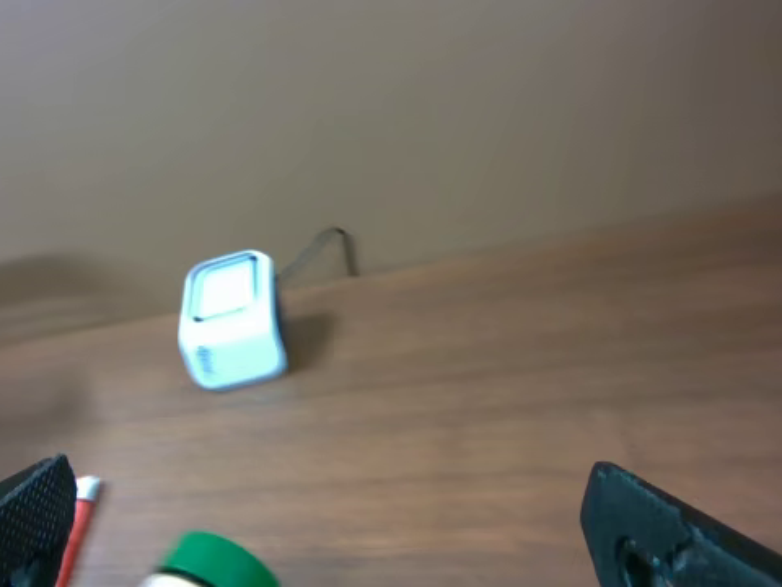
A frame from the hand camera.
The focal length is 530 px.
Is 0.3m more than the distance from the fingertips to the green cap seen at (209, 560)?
yes
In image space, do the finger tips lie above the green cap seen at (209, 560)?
yes
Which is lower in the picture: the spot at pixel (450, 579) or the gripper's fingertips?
the spot at pixel (450, 579)
